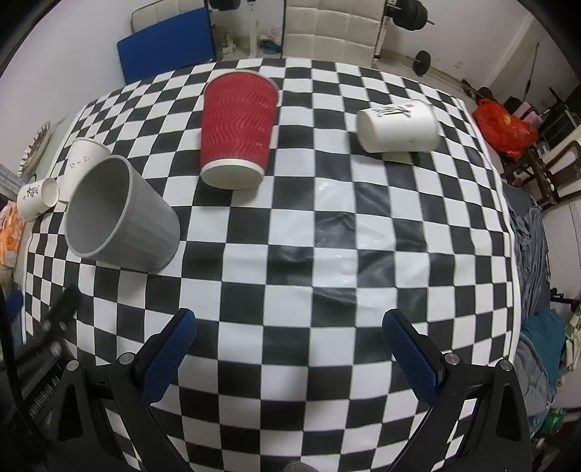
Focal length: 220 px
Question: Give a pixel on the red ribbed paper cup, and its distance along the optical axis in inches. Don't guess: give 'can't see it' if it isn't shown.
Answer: (237, 126), 6.7 in

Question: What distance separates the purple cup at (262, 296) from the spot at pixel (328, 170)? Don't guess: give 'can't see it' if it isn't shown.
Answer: can't see it

